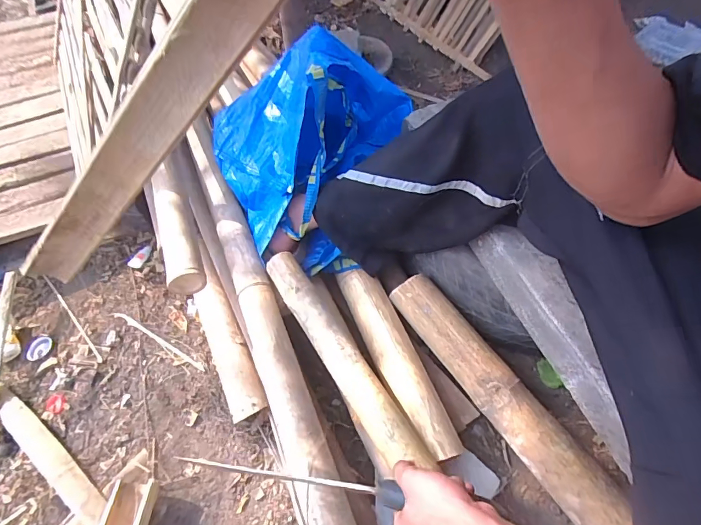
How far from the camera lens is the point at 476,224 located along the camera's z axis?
1.916 ft

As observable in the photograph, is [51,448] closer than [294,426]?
No

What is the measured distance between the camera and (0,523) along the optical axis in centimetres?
65.3

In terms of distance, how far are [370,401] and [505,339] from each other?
284 mm

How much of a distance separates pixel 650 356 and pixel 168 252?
68.3cm

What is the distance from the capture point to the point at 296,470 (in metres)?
0.54

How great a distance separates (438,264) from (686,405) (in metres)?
0.41

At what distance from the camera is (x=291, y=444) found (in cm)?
55.8

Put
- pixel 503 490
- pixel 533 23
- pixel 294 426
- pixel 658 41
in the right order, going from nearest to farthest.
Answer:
1. pixel 533 23
2. pixel 294 426
3. pixel 503 490
4. pixel 658 41

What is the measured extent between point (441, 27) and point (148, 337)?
4.101 ft

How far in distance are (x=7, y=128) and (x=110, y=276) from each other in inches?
22.13

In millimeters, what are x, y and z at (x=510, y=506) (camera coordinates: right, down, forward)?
(246, 375, 638)

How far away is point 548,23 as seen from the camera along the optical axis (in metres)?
0.22

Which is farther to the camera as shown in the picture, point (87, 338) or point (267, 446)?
point (87, 338)

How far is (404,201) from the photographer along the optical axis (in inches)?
25.09

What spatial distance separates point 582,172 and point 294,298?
0.48 m

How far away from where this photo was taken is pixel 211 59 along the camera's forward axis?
24.6 centimetres

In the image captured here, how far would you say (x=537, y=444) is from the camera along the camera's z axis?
60.3 cm

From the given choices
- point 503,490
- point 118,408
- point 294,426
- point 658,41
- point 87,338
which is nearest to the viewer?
point 294,426

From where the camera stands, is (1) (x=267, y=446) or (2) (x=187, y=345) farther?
(2) (x=187, y=345)

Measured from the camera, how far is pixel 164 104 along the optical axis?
10.51 inches

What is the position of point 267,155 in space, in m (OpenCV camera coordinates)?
(-0.159, -0.206, 0.794)

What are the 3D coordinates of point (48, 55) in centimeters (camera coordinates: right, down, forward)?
(-91.8, -63.1, 126.2)
